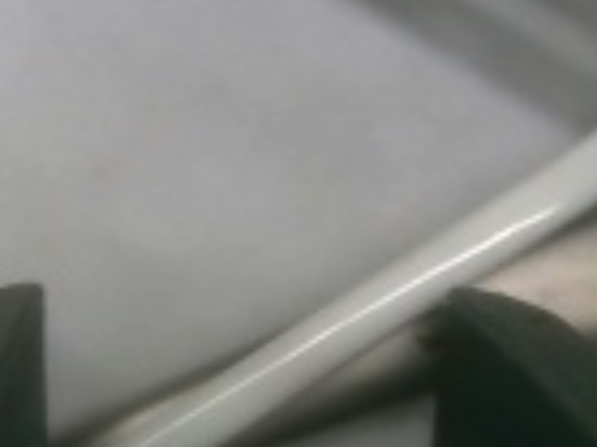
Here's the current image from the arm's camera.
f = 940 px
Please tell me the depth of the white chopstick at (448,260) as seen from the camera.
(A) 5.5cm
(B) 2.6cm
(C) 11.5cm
C
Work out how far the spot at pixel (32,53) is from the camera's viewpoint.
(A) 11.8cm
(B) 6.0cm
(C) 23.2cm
A
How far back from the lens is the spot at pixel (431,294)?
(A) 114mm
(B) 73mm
A
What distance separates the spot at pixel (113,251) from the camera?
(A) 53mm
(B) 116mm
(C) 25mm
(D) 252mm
B
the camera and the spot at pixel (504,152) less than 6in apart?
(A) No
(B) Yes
B
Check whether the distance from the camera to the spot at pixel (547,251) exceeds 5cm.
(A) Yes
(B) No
A
